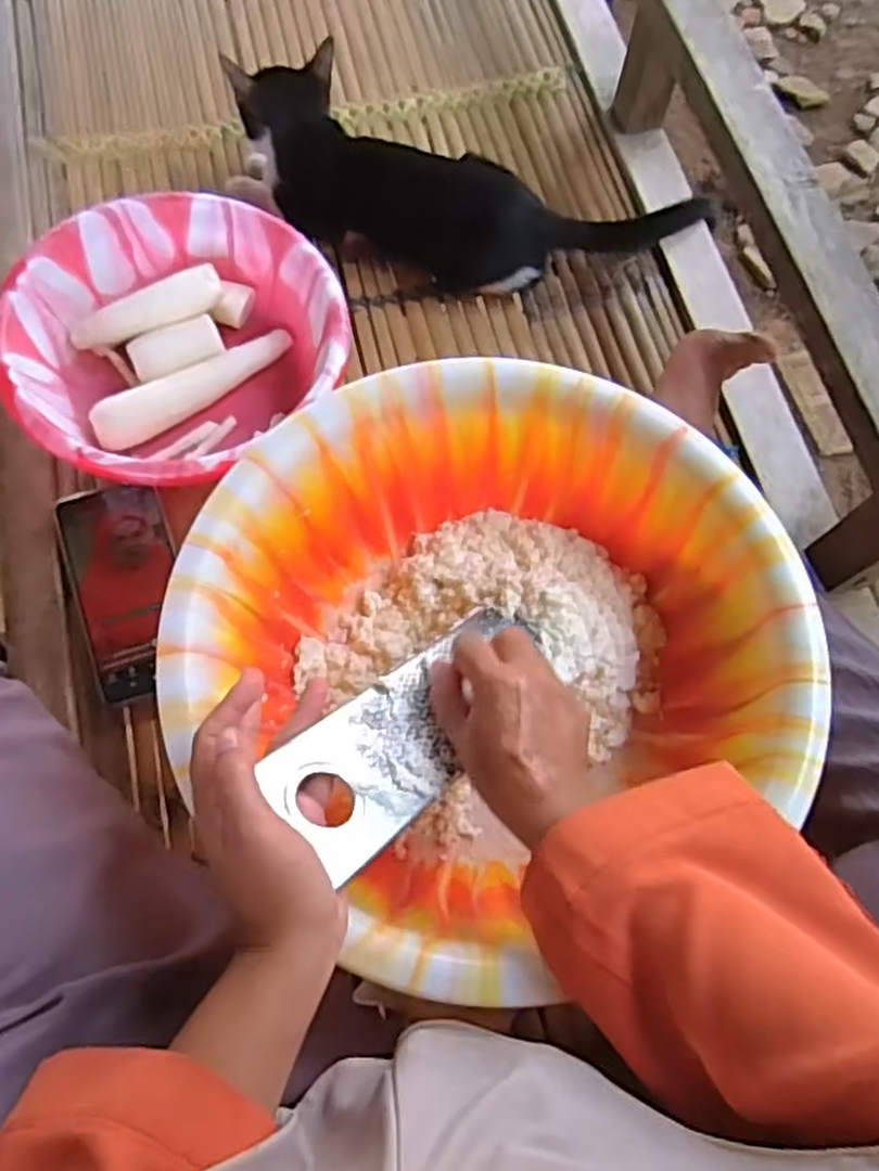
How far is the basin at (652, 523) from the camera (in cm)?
53.1
